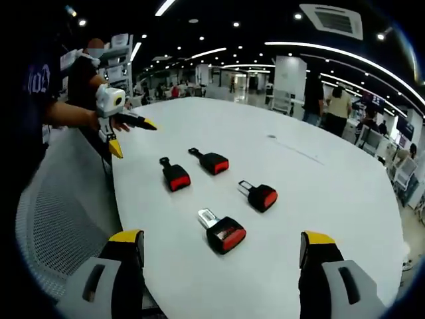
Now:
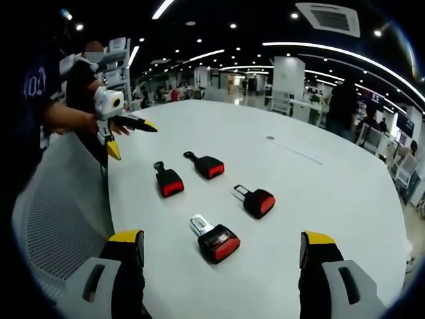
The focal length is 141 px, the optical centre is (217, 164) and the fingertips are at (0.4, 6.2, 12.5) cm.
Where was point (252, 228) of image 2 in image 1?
[256, 221]
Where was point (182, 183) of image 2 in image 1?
[189, 178]
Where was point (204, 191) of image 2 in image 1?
[210, 186]
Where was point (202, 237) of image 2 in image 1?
[211, 229]
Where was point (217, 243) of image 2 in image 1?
[225, 234]
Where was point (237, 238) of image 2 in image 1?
[243, 230]
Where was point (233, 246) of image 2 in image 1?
[240, 237]
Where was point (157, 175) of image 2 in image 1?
[164, 170]
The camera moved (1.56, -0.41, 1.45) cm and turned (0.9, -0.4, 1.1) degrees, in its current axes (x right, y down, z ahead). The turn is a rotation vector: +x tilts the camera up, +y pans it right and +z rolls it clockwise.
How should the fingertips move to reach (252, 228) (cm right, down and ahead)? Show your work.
Same point in image 1: (256, 221)
Lens distortion: small
Without the rotation = (256, 221) rotated by (-0.9, 0.4, -1.1) degrees = (258, 223)
Parallax in x = 258 - 252 = 6 px, too small to triangulate
Depth by eye ~ 22.6 cm
Right of the camera ~ 6.1 cm
Down from the camera ~ 11.4 cm
From the fingertips = (right, down, depth) - fingertips = (6.1, 11.4, 22.6) - (0.4, 6.2, 12.5) = (5.7, 5.2, 10.1) cm
Between the fingers? no
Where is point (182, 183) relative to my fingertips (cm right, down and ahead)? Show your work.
Same point in image 1: (189, 178)
Lens distortion: small
Without the rotation = (189, 178) rotated by (-0.9, 0.4, -1.1) degrees = (190, 181)
Parallax in x = 190 - 182 = 8 px, too small to triangulate
Depth by eye ~ 29.9 cm
Right of the camera ~ -7.7 cm
Down from the camera ~ 4.2 cm
From the fingertips = (right, down, depth) - fingertips = (-7.7, 4.2, 29.9) - (0.4, 6.2, 12.5) = (-8.1, -2.0, 17.4) cm
Between the fingers? no
